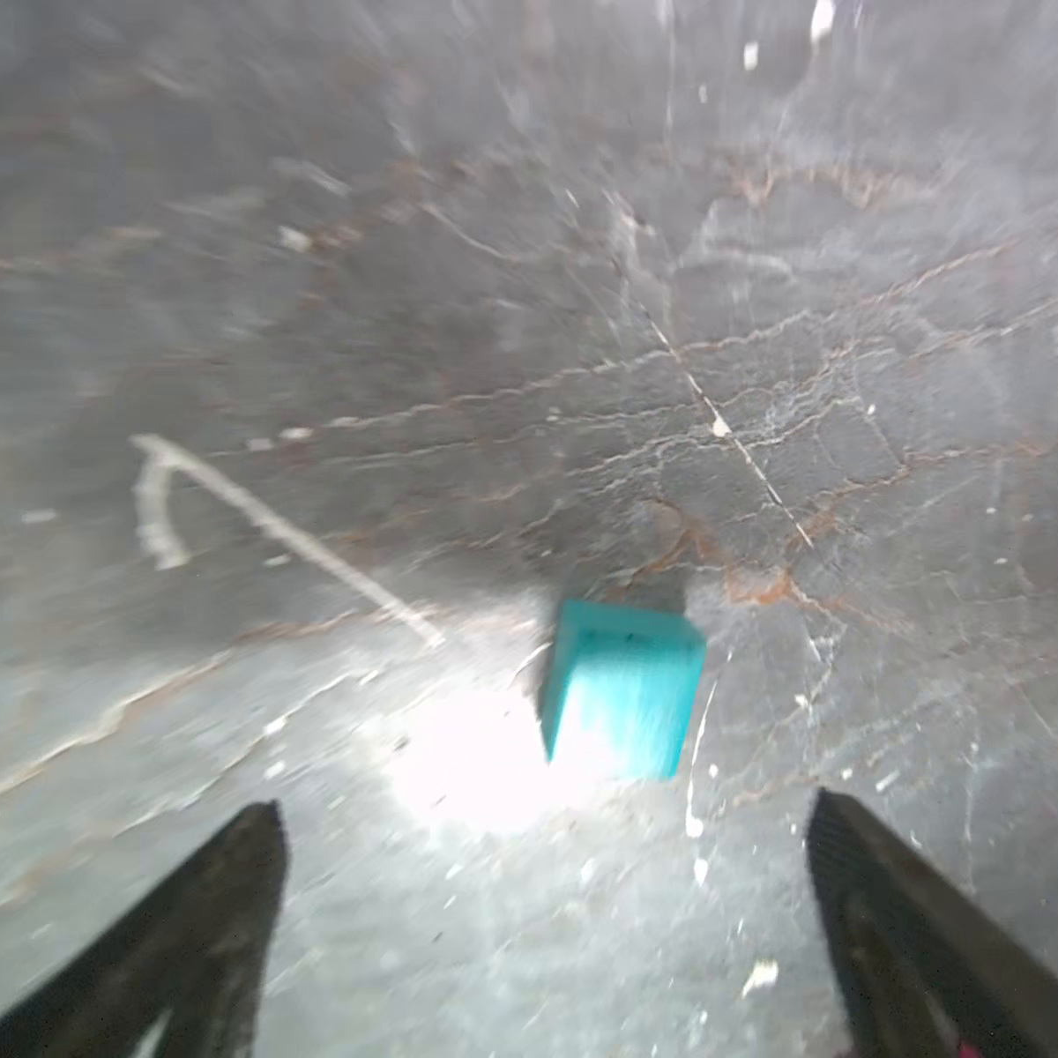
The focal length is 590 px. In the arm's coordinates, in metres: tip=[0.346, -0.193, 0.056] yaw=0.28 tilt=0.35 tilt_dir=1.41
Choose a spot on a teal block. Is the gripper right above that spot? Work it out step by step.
Teal block: at (629, 655)
Where the gripper would land: (518, 708)
Gap right in the image ≈ 0.022 m
Gap up in the image ≈ 0.018 m
Image right, in the arm's axes = (cos(yaw), sin(yaw)) = (cos(0.28), sin(0.28)) = (0.961, 0.276)
Image up, in the arm's axes = (-sin(yaw), cos(yaw)) = (-0.276, 0.961)
Move = gap right × image right + gap up × image up = 0.022 × (0.961, 0.276) + 0.018 × (-0.276, 0.961) = (0.016, 0.023) m
Goal = tip + move = (0.346, -0.193) + (0.016, 0.023) = (0.362, -0.170) m
Length of the move = √(0.016² + 0.023²) = 0.028 m
Lined up (within 0.02 m)? 0.028 ≥ 0.02, so no
